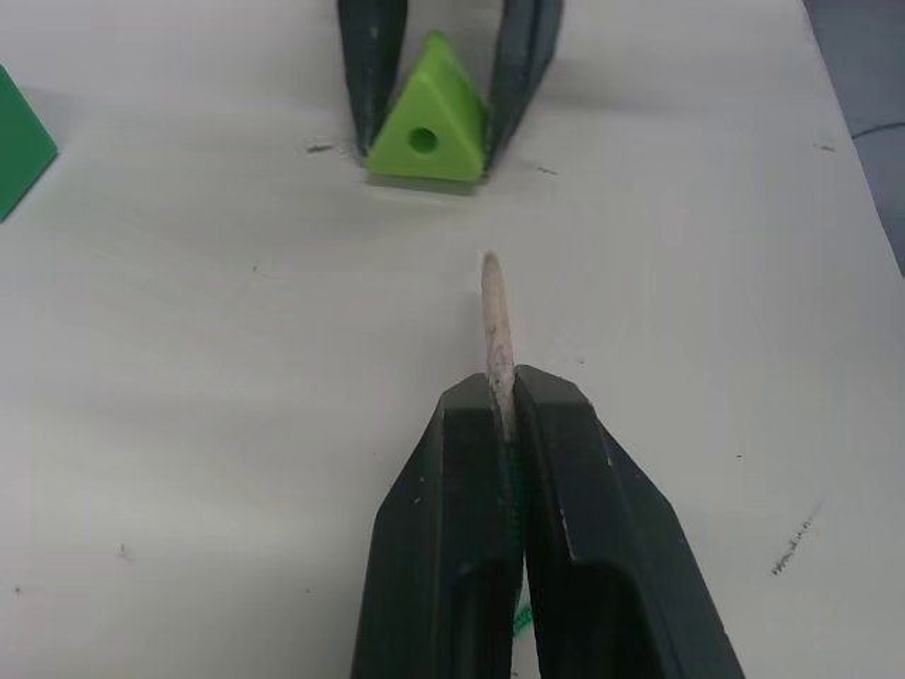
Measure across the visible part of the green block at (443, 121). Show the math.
True size ≈ 2.4 cm
Edges: (399, 99), (482, 141)
Size in the image = √((482 - 399)² + (141 - 99)²) = 93 px
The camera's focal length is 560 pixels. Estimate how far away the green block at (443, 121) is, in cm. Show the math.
Distance = focal length × true size / size in the image = 560 × 2.4 / 93 = 14.5 cm
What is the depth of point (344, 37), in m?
0.147
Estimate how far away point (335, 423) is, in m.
0.113
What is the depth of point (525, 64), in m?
0.138
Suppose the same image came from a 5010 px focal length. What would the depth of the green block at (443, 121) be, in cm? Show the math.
Distance = focal length × true size / size in the image = 5010 × 2.4 / 93 = 129.3 cm
